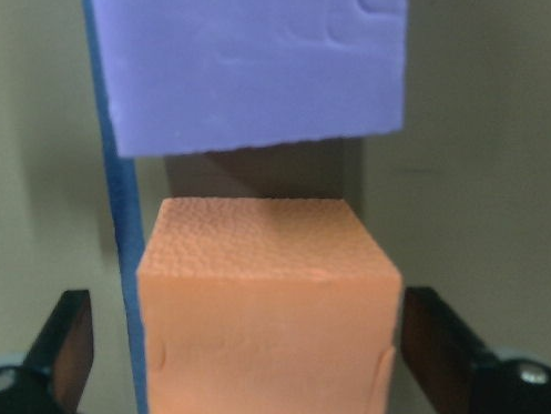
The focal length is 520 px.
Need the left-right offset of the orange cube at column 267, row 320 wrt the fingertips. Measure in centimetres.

right: 0.3

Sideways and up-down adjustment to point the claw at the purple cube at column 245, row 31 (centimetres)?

left: 0.4; up: 7.6

